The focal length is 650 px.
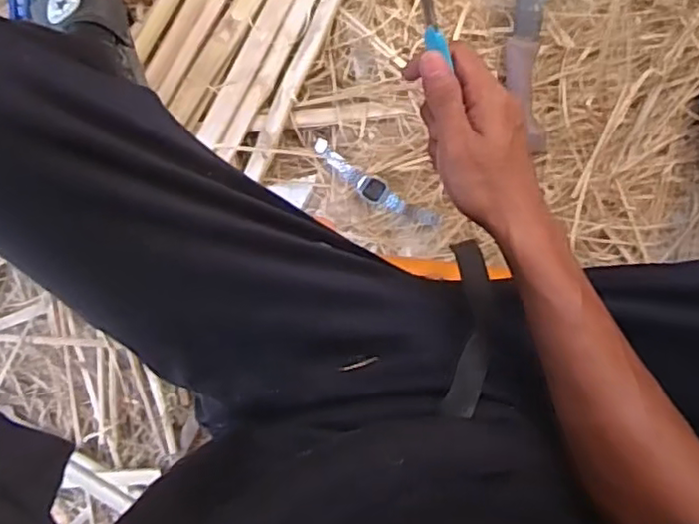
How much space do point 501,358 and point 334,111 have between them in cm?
44.8

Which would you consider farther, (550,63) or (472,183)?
(550,63)

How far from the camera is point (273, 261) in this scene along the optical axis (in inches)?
17.34

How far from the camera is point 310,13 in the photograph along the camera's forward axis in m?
0.771

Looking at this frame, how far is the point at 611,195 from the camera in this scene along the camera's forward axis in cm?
76.6

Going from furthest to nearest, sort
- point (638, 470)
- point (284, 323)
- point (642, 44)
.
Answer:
point (642, 44), point (284, 323), point (638, 470)

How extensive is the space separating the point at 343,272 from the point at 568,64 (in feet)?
1.502

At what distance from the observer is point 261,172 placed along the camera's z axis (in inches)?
31.73

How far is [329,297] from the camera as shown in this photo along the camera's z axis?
0.449 meters

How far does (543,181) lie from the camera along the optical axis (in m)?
0.780

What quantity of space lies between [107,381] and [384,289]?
556 millimetres

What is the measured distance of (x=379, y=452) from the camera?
375 mm

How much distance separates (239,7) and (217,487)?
1.995ft

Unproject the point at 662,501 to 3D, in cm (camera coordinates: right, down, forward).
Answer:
(18.3, 14.0, 38.0)

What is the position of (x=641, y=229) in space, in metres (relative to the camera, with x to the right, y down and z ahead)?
(0.348, -0.039, 0.774)

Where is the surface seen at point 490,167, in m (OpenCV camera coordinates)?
(0.086, -0.057, 0.396)

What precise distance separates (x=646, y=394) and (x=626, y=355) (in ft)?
0.087

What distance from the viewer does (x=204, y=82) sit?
0.784 m

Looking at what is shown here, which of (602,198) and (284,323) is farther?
(602,198)

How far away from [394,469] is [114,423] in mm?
616

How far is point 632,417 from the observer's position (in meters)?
0.395

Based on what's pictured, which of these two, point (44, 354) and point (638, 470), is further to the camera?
point (44, 354)

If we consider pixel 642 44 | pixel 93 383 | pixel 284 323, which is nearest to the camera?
pixel 284 323
